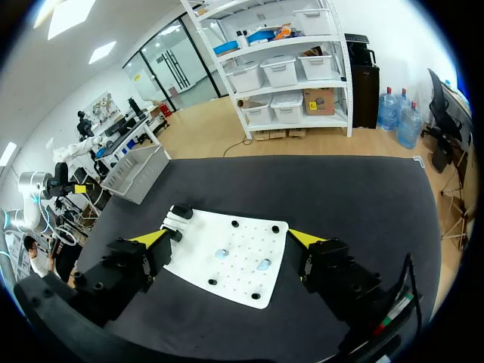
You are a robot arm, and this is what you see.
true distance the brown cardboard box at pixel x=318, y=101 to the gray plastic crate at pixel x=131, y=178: 1667 mm
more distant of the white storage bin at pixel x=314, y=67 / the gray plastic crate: the white storage bin
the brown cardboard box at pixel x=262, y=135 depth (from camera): 1793 mm
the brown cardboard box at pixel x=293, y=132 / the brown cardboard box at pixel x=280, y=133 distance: 156 mm
